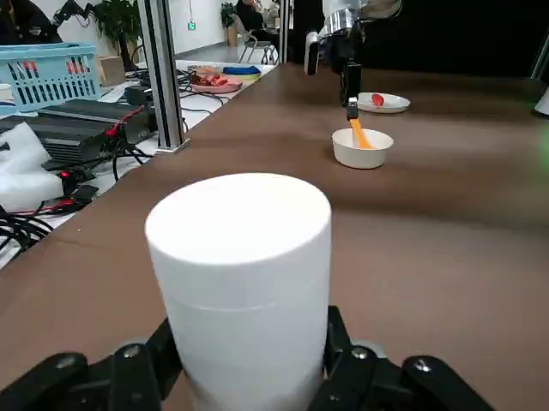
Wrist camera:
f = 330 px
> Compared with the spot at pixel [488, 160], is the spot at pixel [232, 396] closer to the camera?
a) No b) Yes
b
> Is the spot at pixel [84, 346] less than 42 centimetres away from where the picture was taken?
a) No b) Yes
b
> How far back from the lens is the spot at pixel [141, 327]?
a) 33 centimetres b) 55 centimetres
a
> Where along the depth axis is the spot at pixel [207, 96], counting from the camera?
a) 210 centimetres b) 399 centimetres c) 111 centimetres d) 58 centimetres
c
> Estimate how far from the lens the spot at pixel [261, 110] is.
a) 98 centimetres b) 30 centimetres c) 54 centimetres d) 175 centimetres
a
